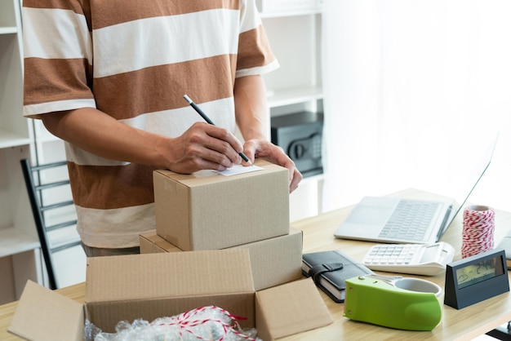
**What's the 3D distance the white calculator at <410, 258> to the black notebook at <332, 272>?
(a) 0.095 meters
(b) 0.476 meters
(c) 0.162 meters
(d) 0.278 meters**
(c) 0.162 meters

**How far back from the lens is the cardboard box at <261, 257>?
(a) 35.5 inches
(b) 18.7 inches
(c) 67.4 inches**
(c) 67.4 inches

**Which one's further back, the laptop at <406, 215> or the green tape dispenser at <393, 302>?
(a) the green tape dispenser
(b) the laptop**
(b) the laptop

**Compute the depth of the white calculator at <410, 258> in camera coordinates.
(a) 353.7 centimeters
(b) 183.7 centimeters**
(b) 183.7 centimeters

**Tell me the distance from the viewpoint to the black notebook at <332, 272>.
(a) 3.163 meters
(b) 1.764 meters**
(b) 1.764 meters

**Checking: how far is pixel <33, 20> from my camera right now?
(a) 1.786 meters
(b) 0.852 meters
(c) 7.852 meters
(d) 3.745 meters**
(a) 1.786 meters

